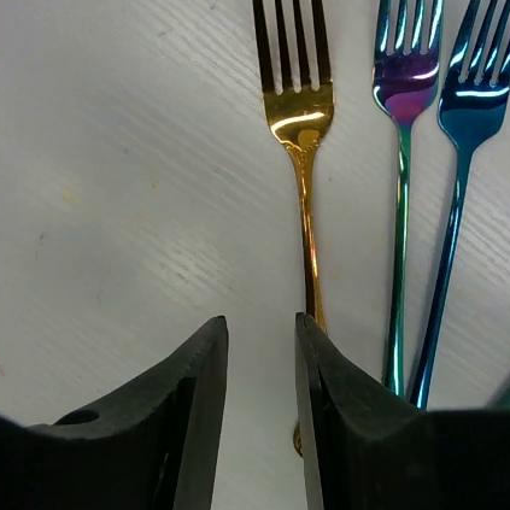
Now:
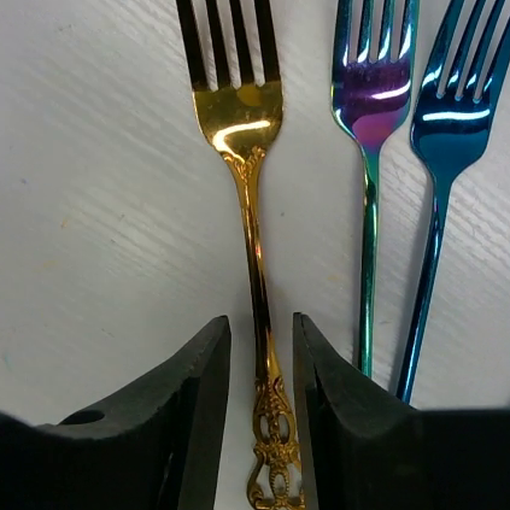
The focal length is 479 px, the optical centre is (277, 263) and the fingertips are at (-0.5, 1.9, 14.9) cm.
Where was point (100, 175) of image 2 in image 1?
[186, 152]
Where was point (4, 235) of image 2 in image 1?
[107, 194]
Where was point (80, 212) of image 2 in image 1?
[168, 178]
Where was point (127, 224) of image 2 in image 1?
[205, 191]
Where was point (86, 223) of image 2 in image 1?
[172, 186]
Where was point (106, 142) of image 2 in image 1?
[192, 126]
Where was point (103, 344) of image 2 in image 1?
[179, 291]
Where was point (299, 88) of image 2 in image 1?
[348, 88]
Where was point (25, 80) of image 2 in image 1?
[133, 73]
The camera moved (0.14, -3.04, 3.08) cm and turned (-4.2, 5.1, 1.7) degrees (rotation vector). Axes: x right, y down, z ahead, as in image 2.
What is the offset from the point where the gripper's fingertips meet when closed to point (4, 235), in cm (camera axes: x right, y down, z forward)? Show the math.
In image 1: (107, 194)
Lens distortion: small
With the camera's turn undone = (107, 194) rotated by (4.2, -5.1, -1.7) degrees = (52, 160)
Shift in y = 160 - 235 = -75 px
Pixels from centre = 160 - 263 = -103 px
Depth = (focal length · move down - pixels from centre · move ahead) / shift = (479 · (-3.04) - (-103) · 3.08) / (-75) = (-1456.16 - (-317.24)) / (-75) = -1138.92 / (-75) = 15.2 cm
Right of the camera = (x - centre x) · depth / focal length = (4 - 277) · 15.2 / 479 = -8.7 cm
Down from the camera = (y - centre y) · depth / focal length = (235 - 263) · 15.2 / 479 = -0.9 cm
Offset = (right, down, depth) - fingertips = (-8.7, -0.9, 15.2) - (-0.5, 1.9, 14.9) = (-8.2, -2.8, 0.3) cm
If I closed now, would that point be between the fingertips? no
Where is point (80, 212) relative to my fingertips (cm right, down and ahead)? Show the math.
In image 1: (168, 178)
Lens distortion: small
With the camera's turn undone = (168, 178) rotated by (4.2, -5.1, -1.7) degrees = (117, 143)
Shift in y = 143 - 212 = -69 px
Pixels from centre = 143 - 263 = -120 px
Depth = (focal length · move down - pixels from centre · move ahead) / shift = (479 · (-3.04) - (-120) · 3.08) / (-69) = (-1456.16 - (-369.6)) / (-69) = -1086.56 / (-69) = 15.7 cm
Right of the camera = (x - centre x) · depth / focal length = (80 - 277) · 15.7 / 479 = -6.5 cm
Down from the camera = (y - centre y) · depth / focal length = (212 - 263) · 15.7 / 479 = -1.7 cm
Offset = (right, down, depth) - fingertips = (-6.5, -1.7, 15.7) - (-0.5, 1.9, 14.9) = (-6.0, -3.6, 0.8) cm
If I closed now, would that point be between the fingertips? no
